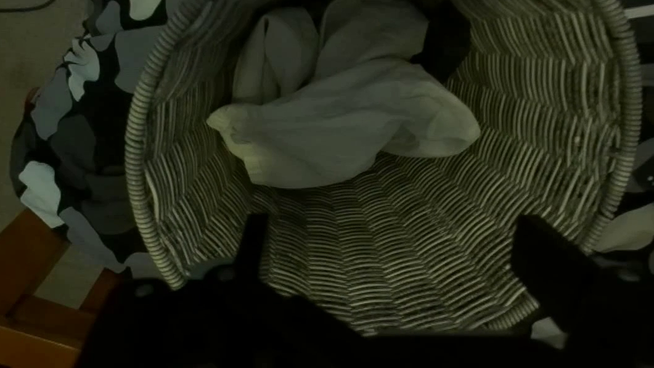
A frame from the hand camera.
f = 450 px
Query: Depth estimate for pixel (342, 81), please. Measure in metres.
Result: Looks like 0.34 m.
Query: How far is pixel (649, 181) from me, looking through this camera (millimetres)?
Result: The depth is 542 mm.
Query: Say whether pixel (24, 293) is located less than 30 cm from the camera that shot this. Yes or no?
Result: No
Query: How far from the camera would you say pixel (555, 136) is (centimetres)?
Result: Roughly 31 cm from the viewpoint.
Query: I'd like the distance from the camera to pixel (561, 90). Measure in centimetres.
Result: Roughly 30 cm.
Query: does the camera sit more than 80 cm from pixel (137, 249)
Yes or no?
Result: No
